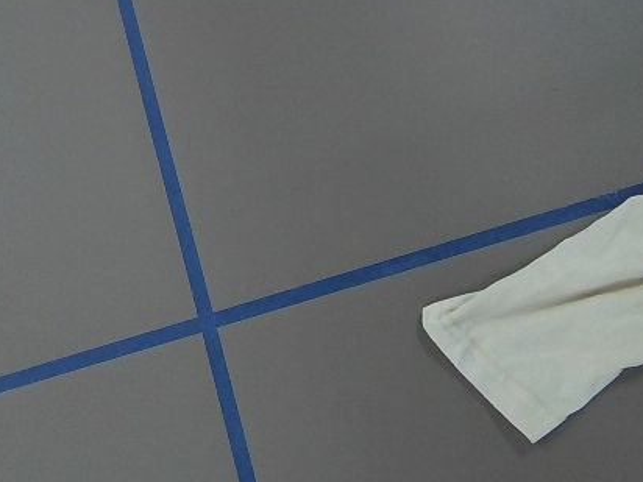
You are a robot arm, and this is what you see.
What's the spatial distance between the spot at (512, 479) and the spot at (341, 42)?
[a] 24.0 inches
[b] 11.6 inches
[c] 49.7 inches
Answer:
[b]
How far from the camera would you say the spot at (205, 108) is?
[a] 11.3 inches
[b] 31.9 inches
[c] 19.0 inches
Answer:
[c]
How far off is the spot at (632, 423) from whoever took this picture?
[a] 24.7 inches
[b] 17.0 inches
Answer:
[b]
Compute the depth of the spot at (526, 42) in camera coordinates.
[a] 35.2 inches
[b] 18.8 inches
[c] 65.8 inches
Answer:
[b]
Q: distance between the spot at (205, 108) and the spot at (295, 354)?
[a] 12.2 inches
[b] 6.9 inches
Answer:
[b]
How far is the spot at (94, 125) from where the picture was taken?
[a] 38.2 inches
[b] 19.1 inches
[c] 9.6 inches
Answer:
[b]
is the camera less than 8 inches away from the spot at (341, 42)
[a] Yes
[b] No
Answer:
[b]
